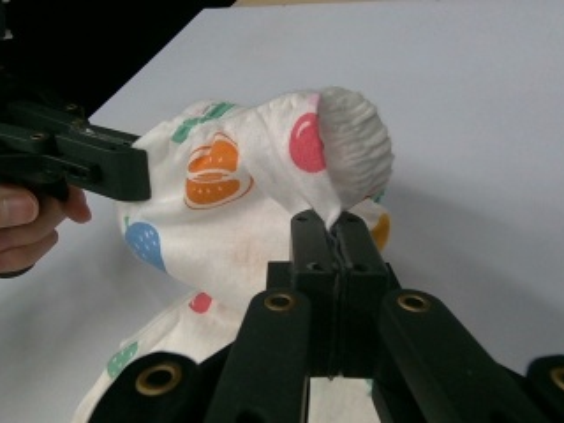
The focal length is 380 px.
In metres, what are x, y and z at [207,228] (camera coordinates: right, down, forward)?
(-0.026, 0.006, 0.132)

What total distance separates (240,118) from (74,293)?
9.99 inches

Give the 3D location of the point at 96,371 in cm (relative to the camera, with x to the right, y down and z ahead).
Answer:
(-11.4, 9.8, 23.4)

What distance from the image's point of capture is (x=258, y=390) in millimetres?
50

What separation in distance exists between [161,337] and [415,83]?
0.220 metres

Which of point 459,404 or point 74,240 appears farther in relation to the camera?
point 74,240

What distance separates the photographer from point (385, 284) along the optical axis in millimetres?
74

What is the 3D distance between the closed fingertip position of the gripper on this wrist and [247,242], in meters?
0.022

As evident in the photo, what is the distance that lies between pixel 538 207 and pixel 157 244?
15.9cm

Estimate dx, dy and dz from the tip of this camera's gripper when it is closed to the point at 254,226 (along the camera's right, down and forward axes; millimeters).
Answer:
(-18, -2, 7)

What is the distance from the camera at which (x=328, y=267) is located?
0.252ft

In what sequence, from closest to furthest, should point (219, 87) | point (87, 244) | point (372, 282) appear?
1. point (372, 282)
2. point (87, 244)
3. point (219, 87)

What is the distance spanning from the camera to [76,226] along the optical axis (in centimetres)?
36.4

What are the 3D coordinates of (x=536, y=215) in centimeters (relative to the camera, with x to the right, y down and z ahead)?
(10.7, 0.2, 16.0)

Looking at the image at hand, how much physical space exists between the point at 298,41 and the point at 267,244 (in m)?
0.306

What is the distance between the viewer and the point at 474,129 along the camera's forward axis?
202mm

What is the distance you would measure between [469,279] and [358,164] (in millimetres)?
93

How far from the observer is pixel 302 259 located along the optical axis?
7.9cm

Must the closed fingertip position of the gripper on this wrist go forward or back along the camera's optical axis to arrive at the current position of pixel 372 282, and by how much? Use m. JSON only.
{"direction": "back", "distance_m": 0.039}

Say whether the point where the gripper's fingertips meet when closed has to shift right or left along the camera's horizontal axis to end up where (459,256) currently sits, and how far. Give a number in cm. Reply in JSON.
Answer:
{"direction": "right", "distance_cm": 6.7}

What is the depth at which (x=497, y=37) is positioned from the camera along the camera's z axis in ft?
0.774

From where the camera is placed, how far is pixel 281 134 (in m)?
0.094

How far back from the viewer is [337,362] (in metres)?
0.078

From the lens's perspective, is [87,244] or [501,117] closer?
[501,117]

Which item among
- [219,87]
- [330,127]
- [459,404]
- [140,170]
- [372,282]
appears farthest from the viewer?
[219,87]

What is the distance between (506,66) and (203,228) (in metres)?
0.199

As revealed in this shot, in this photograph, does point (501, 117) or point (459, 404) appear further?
point (501, 117)
